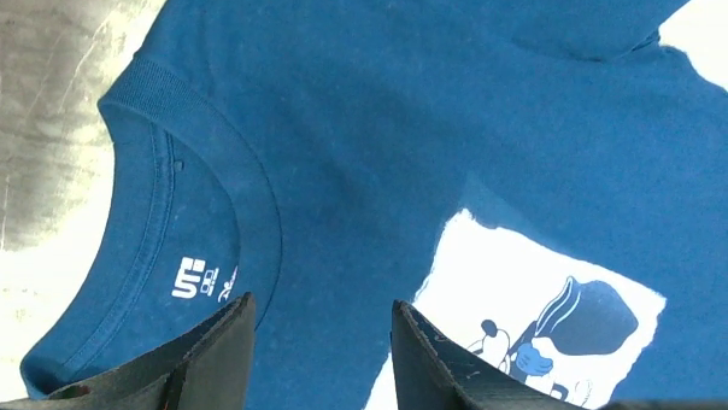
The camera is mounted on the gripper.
Only counting the approach direction, the blue t-shirt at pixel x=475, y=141 is forward of the fingertip plane by thirteen centimetres.
The side offset from the fingertips to the blue t-shirt works out to eight centimetres right.
